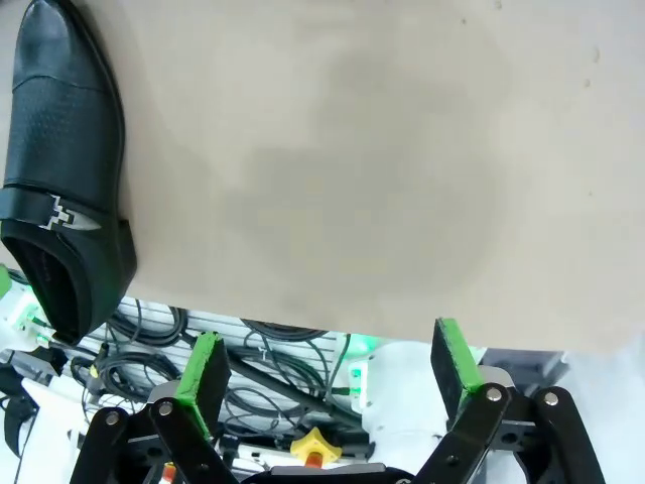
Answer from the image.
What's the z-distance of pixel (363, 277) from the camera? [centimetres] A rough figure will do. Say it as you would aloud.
Thirty centimetres.

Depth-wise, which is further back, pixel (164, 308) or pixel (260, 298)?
Pixel (164, 308).

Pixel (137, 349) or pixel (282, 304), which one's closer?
Pixel (282, 304).

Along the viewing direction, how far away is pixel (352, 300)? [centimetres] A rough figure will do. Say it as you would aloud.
Thirty-one centimetres.

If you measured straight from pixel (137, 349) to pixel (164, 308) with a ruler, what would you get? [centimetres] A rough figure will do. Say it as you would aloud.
Sixteen centimetres.

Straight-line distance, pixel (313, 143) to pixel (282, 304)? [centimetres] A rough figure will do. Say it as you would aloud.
Fifteen centimetres.

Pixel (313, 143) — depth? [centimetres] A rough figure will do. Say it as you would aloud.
Twenty-three centimetres.

